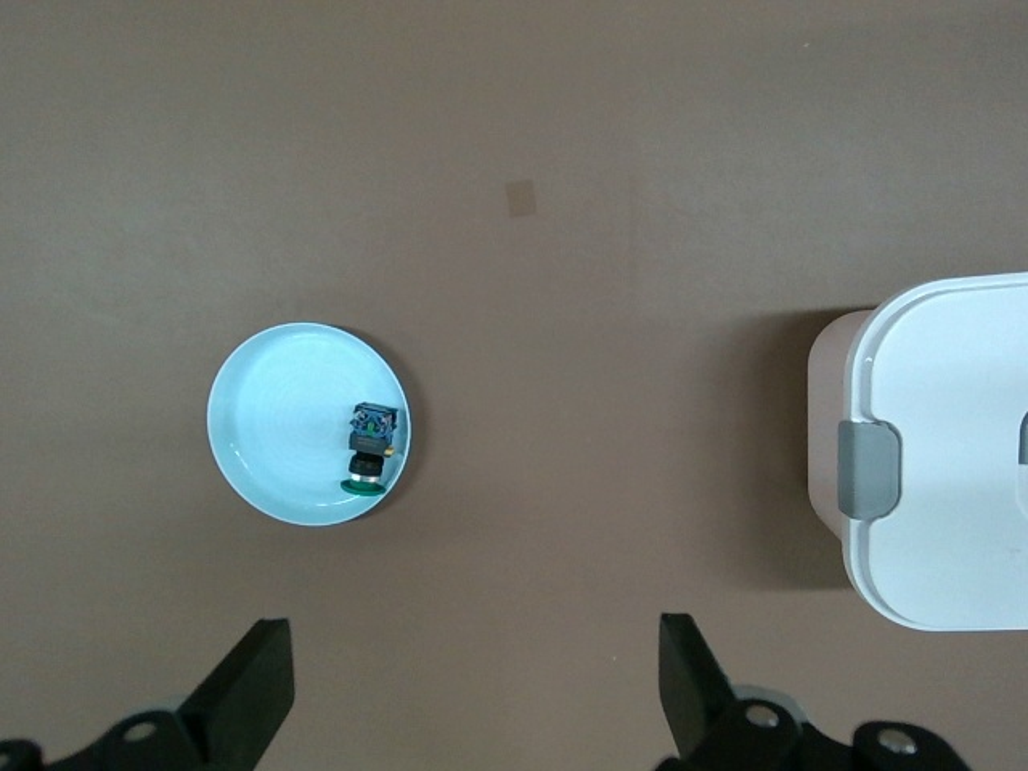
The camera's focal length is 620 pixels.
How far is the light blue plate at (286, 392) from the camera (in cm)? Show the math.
Physical span ≈ 18.3 cm
Edges: (309, 323), (309, 524)
Apparent span = 524 - 323 = 201 px
Distance = focal length · physical span / apparent span = 620 · 18.3 / 201 = 56.4 cm
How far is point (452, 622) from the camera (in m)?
0.59
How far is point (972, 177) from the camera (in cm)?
51.4
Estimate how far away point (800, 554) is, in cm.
56.6
